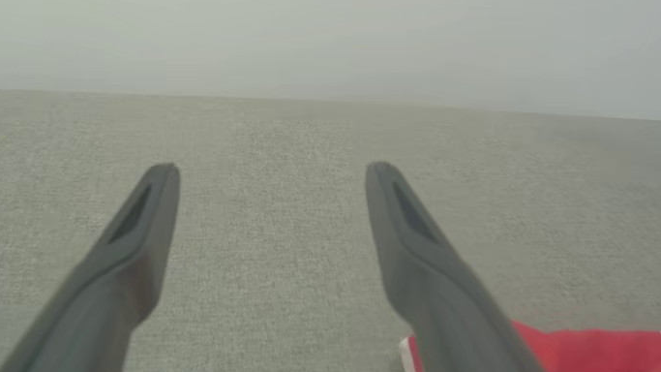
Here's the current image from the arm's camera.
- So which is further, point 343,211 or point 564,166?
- point 564,166
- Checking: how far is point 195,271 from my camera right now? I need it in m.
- approx. 0.259 metres
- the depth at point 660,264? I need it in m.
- approx. 0.327 metres
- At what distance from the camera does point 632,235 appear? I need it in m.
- approx. 0.349 metres
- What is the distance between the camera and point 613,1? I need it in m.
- approx. 0.687 metres
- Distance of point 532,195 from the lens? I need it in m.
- approx. 0.372 metres
